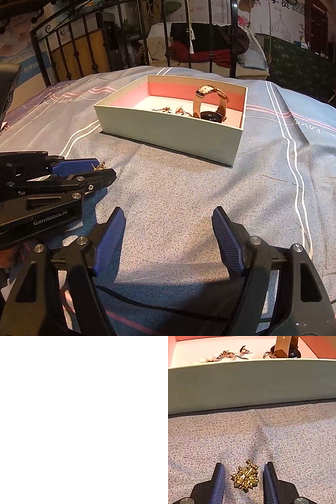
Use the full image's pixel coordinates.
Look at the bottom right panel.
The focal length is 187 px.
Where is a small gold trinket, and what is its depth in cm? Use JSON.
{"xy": [245, 478], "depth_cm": 11.9}
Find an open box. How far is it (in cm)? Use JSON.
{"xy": [252, 389], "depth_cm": 15.0}
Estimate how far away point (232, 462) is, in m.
0.13
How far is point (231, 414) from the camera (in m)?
0.16
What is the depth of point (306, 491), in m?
0.12
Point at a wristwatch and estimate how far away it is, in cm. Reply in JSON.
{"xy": [287, 337], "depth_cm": 18.5}
